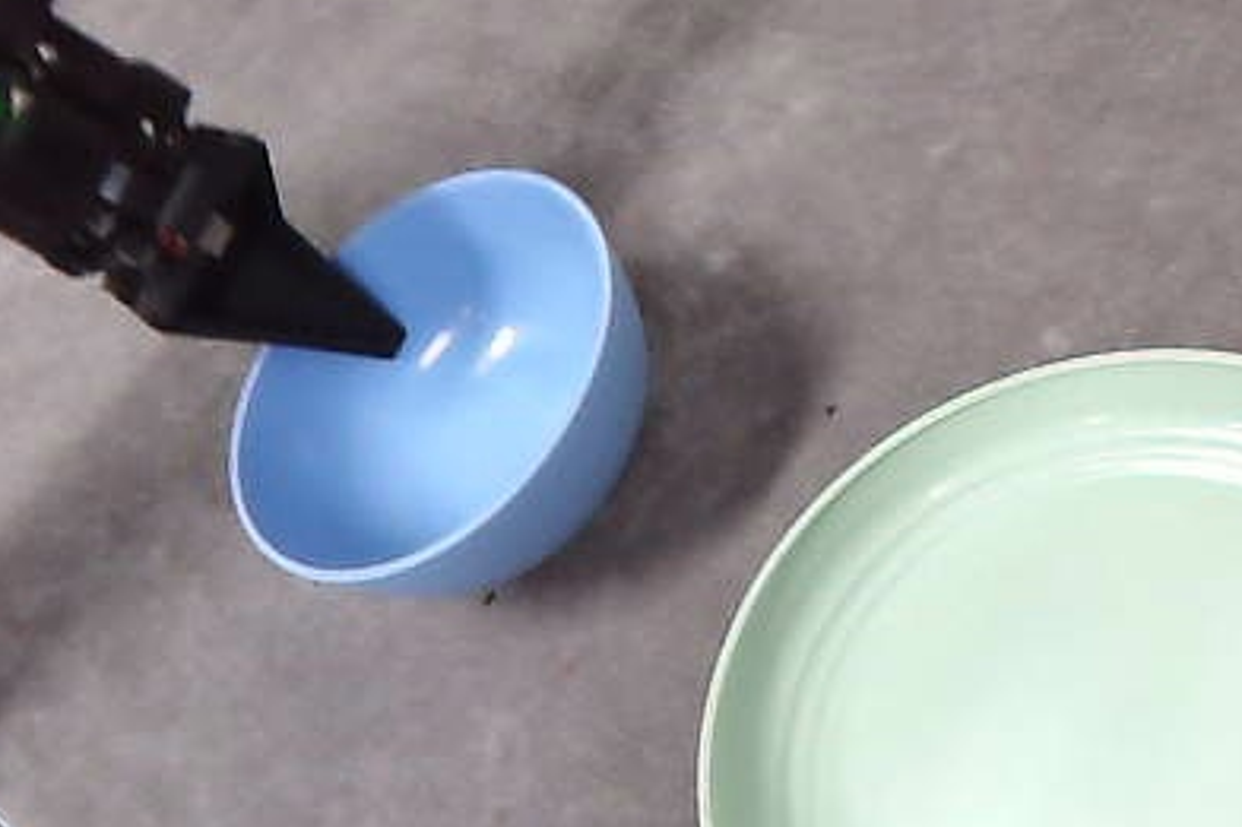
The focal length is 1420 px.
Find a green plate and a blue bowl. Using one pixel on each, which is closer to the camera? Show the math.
Green plate: pixel (1148, 762), depth: about 33.6 cm
Blue bowl: pixel (445, 394), depth: about 46.2 cm
Depths: 33.6 < 46.2
Closer: green plate
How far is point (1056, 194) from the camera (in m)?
0.425
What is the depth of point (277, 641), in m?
0.468
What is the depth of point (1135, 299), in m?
0.400
